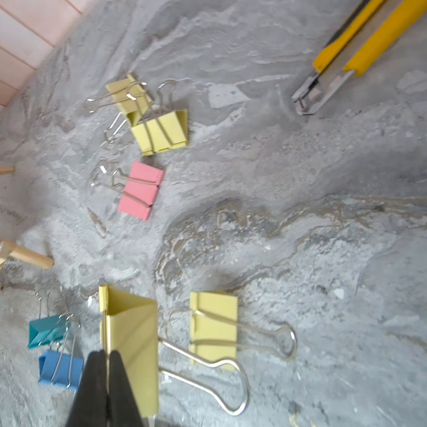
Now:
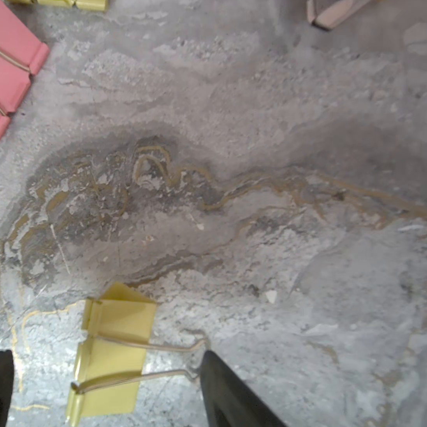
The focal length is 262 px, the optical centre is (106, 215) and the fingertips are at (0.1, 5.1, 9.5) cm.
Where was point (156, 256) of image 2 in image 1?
[241, 270]
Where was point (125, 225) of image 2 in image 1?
[218, 254]
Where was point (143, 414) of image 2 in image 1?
[254, 387]
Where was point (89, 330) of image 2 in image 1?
[193, 309]
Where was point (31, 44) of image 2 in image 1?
[155, 172]
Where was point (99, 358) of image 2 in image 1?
[203, 327]
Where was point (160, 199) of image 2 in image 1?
[236, 234]
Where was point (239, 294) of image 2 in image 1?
[309, 293]
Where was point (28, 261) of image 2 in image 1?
[168, 281]
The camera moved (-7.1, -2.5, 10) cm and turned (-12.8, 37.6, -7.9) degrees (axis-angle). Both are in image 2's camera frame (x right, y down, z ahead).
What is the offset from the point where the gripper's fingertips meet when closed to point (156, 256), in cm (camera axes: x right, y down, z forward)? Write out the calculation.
Same point in image 1: (241, 270)
Lens distortion: small
Corrected for the turn = (241, 270) rotated by (12.8, -37.6, 7.9) degrees = (53, 211)
Parallax in x = 53 − 156 = -103 px
Pixels from centre = 53 − 106 = -53 px
Depth = (focal length × move right − pixels from centre × move ahead) / parallax = (262 × (-7.1) − (-53) × 10) / (-103) = (-1860.2 − (-530)) / (-103) = -1330.2 / (-103) = 12.9 cm
Right of the camera = (x − centre x) × depth / focal length = (156 − 106) × 12.9 / 262 = 2.5 cm
Down from the camera = (y − centre y) × depth / focal length = (256 − 215) × 12.9 / 262 = 2.0 cm
From the fingertips = (right, down, depth) − fingertips = (2.5, 2.0, 12.9) − (0.1, 5.1, 9.5) = (2.4, -3.1, 3.4) cm
Between the fingers? no
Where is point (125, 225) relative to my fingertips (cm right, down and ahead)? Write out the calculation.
Same point in image 1: (218, 254)
Lens distortion: small
Corrected for the turn = (218, 254) rotated by (12.8, -37.6, 7.9) degrees = (36, 195)
Parallax in x = 36 − 125 = -89 px
Pixels from centre = 36 − 106 = -70 px
Depth = (focal length × move right − pixels from centre × move ahead) / parallax = (262 × (-7.1) − (-70) × 10) / (-89) = (-1860.2 − (-700)) / (-89) = -1160.2 / (-89) = 13.0 cm
Right of the camera = (x − centre x) × depth / focal length = (125 − 106) × 13.0 / 262 = 0.9 cm
Down from the camera = (y − centre y) × depth / focal length = (225 − 215) × 13.0 / 262 = 0.5 cm
From the fingertips = (right, down, depth) − fingertips = (0.9, 0.5, 13.0) − (0.1, 5.1, 9.5) = (0.8, -4.6, 3.5) cm
Between the fingers? no
